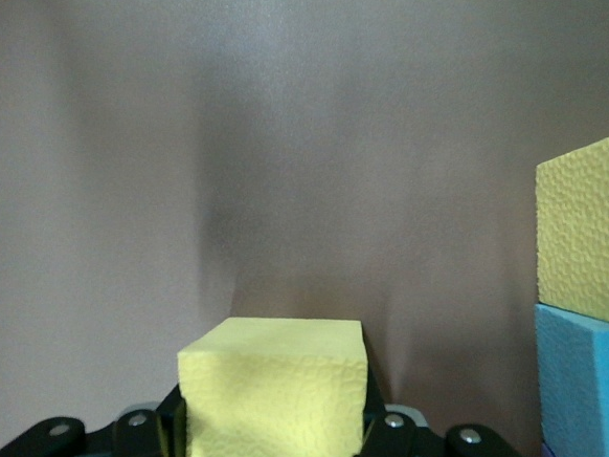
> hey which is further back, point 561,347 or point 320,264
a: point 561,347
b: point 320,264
b: point 320,264
